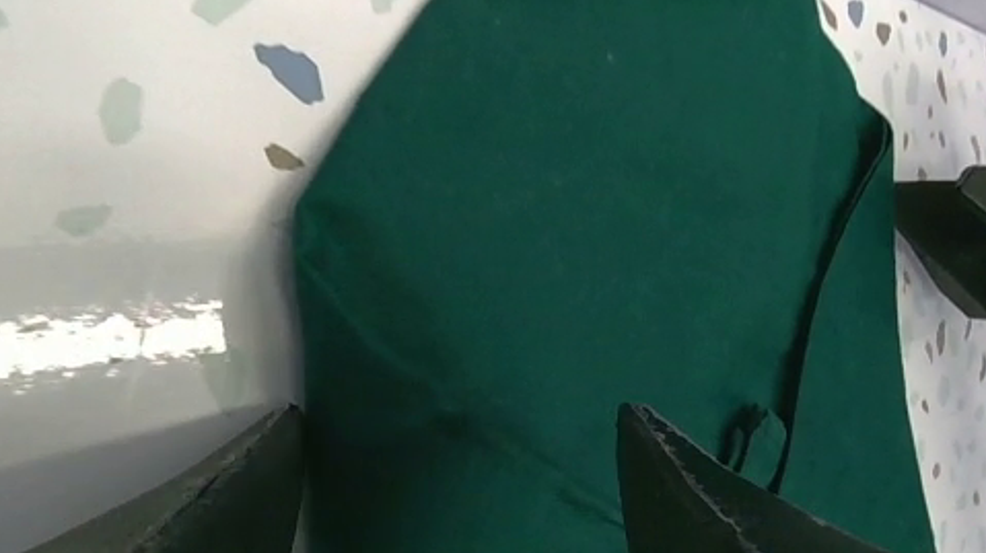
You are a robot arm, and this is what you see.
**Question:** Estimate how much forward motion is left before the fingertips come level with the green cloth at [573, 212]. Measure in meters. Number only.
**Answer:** 0.072

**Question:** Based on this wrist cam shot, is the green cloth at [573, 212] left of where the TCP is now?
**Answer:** Nope

